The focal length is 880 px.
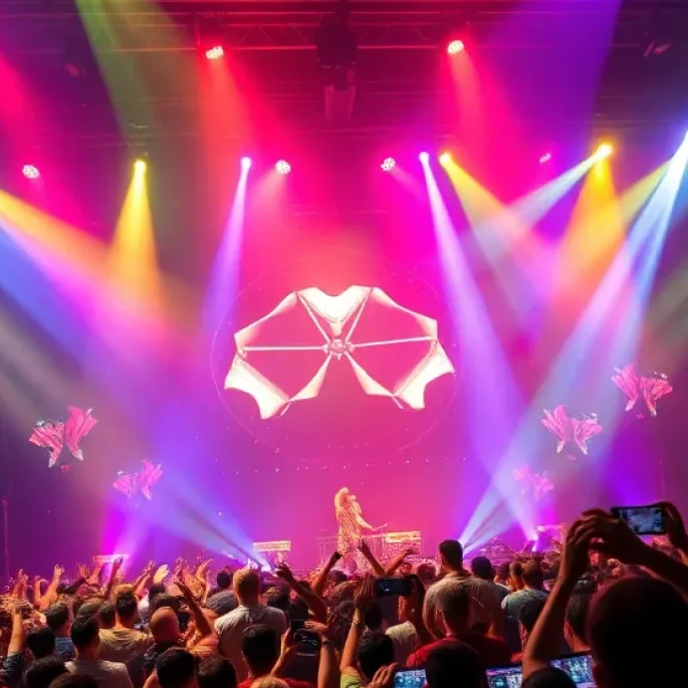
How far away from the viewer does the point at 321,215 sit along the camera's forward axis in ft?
59.3

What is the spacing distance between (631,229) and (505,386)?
423 centimetres

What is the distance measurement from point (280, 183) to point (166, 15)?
5.41 metres

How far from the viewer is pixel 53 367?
18.0 metres

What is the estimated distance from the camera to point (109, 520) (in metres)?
17.7

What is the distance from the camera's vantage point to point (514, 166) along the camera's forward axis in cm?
1671

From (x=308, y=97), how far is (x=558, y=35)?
13.0 ft

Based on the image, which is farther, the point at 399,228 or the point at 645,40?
the point at 399,228

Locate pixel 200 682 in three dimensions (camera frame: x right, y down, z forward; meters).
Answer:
(-0.53, 1.24, 3.18)

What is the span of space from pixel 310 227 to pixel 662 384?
796 centimetres

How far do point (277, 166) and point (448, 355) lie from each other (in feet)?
17.5

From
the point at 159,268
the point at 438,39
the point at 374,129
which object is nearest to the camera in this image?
the point at 438,39

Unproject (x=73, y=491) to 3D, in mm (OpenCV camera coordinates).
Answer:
(-5459, 2982, 17594)

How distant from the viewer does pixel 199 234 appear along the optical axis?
59.5 feet

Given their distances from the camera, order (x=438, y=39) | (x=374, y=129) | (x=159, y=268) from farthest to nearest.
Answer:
(x=159, y=268) > (x=374, y=129) > (x=438, y=39)

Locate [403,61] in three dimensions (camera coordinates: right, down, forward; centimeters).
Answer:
(93, -442, 1398)

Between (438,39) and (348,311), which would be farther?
(348,311)

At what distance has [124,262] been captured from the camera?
17.8 metres

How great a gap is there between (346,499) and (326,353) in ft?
10.2

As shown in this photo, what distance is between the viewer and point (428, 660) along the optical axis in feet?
9.05

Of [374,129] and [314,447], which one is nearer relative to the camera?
[374,129]

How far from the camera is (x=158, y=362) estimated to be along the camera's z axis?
18.5 metres

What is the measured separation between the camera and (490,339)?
19338 mm
